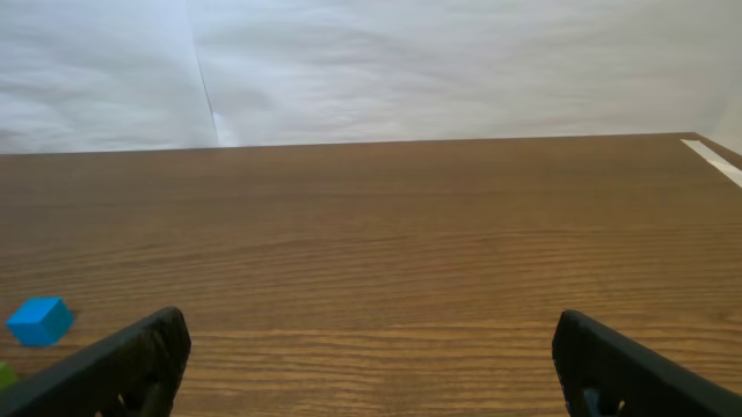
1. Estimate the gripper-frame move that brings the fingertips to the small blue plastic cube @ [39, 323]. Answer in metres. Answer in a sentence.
The TCP reaches the small blue plastic cube @ [39, 323] after a tool-frame translation of 0.263 metres left, 0.145 metres down and 0.142 metres forward.
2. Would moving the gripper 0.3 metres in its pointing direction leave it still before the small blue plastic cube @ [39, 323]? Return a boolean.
False
